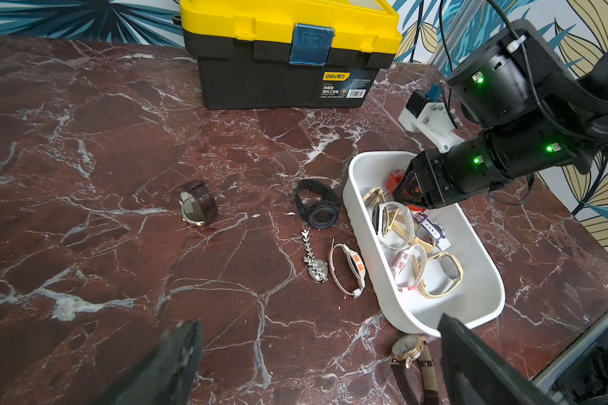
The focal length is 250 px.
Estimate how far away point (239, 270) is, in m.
0.30
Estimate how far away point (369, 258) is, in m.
0.33
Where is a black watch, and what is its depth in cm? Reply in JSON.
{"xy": [321, 214], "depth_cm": 34.1}
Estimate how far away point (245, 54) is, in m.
0.37
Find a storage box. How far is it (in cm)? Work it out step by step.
Location: (292, 38)
Edges: (184, 39), (401, 39)
Size in the image = 401 - 184 = 217 px
Actual size ~ 34.6 cm
Depth = focal length * actual size / size in the image = 250 * 34.6 / 217 = 39.9 cm
